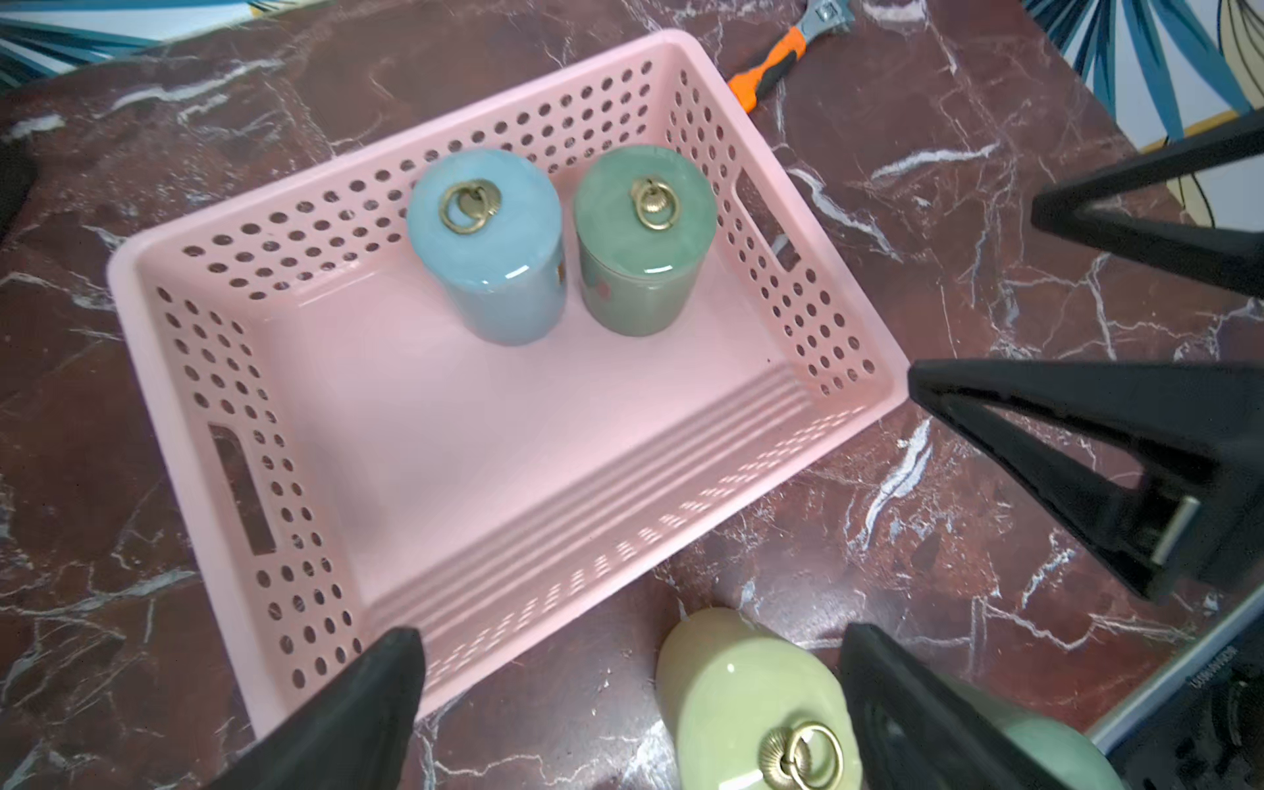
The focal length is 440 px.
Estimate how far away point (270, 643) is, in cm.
19.0
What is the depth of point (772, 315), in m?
0.314
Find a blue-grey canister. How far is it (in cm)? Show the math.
Position in the image: (484, 209)
Edges: (415, 251), (562, 245)
Apparent size = sqrt((562 - 415)^2 + (251 - 245)^2) = 147 px
Actual size ≈ 7.4 cm
Depth = focal length * actual size / apparent size = 440 * 7.4 / 147 = 22.1 cm
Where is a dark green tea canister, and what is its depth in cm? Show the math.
Position in the image: (642, 199)
Edges: (579, 246), (714, 234)
Apparent size = sqrt((714 - 579)^2 + (246 - 234)^2) = 136 px
Actual size ≈ 7.4 cm
Depth = focal length * actual size / apparent size = 440 * 7.4 / 136 = 23.9 cm
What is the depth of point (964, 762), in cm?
6.2
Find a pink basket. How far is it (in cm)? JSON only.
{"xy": [428, 478], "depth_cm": 28.2}
